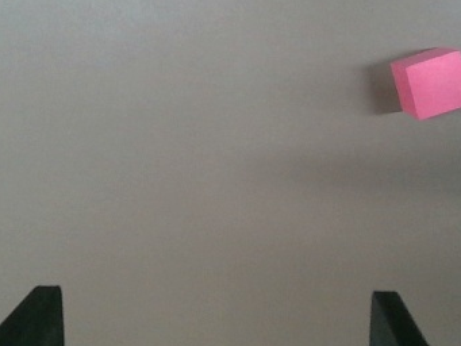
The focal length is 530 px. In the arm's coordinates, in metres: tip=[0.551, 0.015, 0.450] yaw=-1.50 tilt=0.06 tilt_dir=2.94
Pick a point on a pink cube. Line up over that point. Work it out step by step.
Pink cube: pixel (430, 79)
Where the gripper would land: (247, 119)
Offset right in the picture ≈ 0.193 m
Offset up in the picture ≈ 0.046 m
Picture right, in the arm's axes = (cos(yaw), sin(yaw)) = (cos(-1.50), sin(-1.50)) = (0.071, -0.997)
Picture up, in the arm's axes = (-sin(yaw), cos(yaw)) = (0.997, 0.071)
Move = offset right × picture right + offset up × picture up = 0.193 × (0.071, -0.997) + 0.046 × (0.997, 0.071) = (0.060, -0.189) m
Target = tip + move = (0.551, 0.015) + (0.060, -0.189) = (0.611, -0.174) m
Length of the move = √(0.060² + (-0.189)²) = 0.198 m
Lined up to begin with (within 0.02 m)? 0.198 ≥ 0.02, so no
